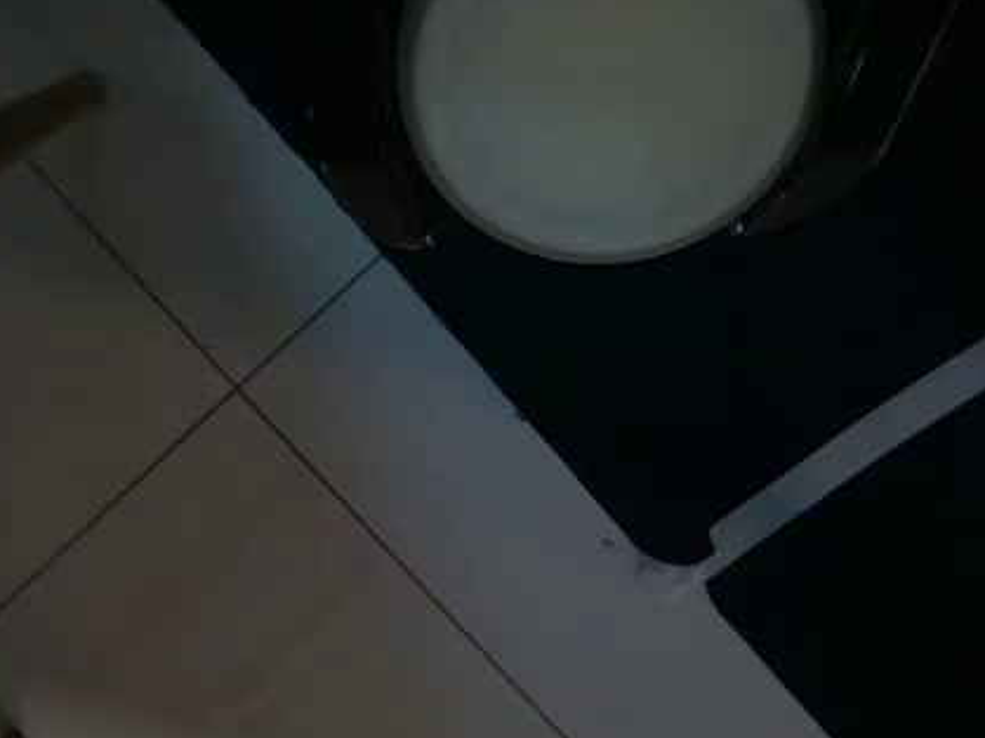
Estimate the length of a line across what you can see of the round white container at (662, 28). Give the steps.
Actual size ≈ 3.3 cm
Endpoints: (399, 28), (823, 28)
Apparent size = 823 - 399 = 424 px
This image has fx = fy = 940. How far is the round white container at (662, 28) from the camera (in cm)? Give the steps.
Distance = focal length · actual size / apparent size = 940 · 3.3 / 424 = 7.3 cm
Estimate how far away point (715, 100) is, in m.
0.075
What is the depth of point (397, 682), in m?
0.910
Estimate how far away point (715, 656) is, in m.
0.840
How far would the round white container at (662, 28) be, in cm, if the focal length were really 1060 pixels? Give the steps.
Distance = focal length · actual size / apparent size = 1060 · 3.3 / 424 = 8.2 cm
